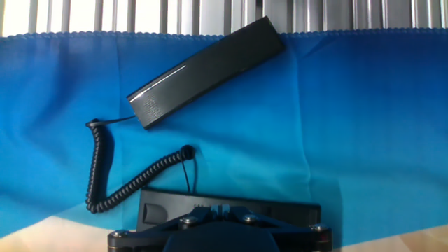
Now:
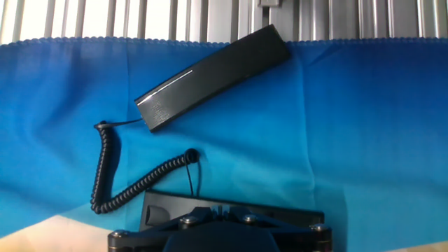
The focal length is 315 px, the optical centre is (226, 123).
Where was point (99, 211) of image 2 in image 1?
[94, 211]
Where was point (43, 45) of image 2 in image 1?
[28, 41]
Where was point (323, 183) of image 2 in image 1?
[319, 175]
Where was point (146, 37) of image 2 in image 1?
[136, 31]
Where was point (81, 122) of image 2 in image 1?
[72, 121]
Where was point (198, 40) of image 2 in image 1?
[190, 33]
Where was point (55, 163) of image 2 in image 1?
[47, 163]
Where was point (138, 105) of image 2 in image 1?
[130, 102]
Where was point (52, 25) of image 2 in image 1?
[36, 19]
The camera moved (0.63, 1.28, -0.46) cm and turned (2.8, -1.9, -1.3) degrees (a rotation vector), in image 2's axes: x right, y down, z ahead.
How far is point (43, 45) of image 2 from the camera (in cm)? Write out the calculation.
In image 1: (28, 41)
Lens distortion: small
With the camera's turn undone = (28, 41) rotated by (-2.8, 1.9, 1.3) degrees = (46, 54)
Parallax in y = 54 − 45 = 9 px, too small to triangulate
Estimated depth ≈ 39.1 cm
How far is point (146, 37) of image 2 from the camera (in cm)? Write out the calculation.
In image 1: (136, 31)
Lens distortion: small
With the camera's turn undone = (136, 31) rotated by (-2.8, 1.9, 1.3) degrees = (150, 46)
Parallax in y = 46 − 37 = 9 px, too small to triangulate
Estimated depth ≈ 40.5 cm
